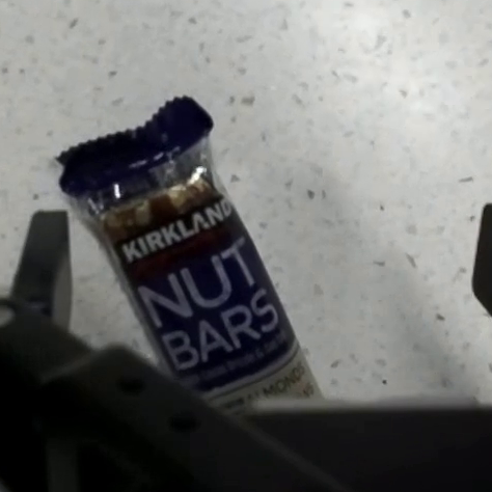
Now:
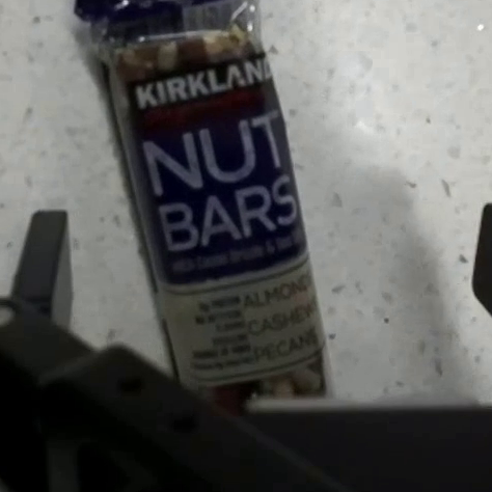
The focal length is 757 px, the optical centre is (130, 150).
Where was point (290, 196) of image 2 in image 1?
[269, 305]
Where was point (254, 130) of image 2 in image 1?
[225, 261]
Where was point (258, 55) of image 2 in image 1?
[216, 198]
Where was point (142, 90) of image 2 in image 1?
[127, 247]
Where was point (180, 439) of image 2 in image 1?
on the gripper
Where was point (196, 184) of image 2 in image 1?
[187, 313]
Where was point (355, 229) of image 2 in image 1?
[339, 311]
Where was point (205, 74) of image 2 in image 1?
[175, 224]
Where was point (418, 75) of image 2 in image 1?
[364, 171]
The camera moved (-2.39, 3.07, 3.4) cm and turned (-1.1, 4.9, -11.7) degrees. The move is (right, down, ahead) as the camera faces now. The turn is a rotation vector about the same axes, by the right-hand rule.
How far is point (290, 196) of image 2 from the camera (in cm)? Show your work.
In image 1: (269, 305)
Lens distortion: small
Corrected for the turn = (269, 305) rotated by (1.1, -4.9, 11.7) degrees = (171, 307)
Shift in x = 171 − 290 = -119 px
Pixels from centre = 171 − 130 = 41 px
Depth = (focal length × move right − pixels from centre × move ahead) ÷ shift = (757 × (-2.39) − 41 × 3.4) ÷ (-119) = (-1809.23 − 139.4) ÷ (-119) = -1948.63 ÷ (-119) = 16.4 cm
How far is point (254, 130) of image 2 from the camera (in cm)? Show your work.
In image 1: (225, 261)
Lens distortion: small
Corrected for the turn = (225, 261) rotated by (1.1, -4.9, 11.7) degrees = (137, 256)
Shift in y = 256 − 130 = 126 px
Pixels from centre = 256 − 150 = 106 px
Depth = (focal length × move down − pixels from centre × move ahead) ÷ shift = (757 × 3.07 − 106 × 3.4) ÷ 126 = (2323.99 − 360.4) ÷ 126 = 1963.59 ÷ 126 = 15.6 cm
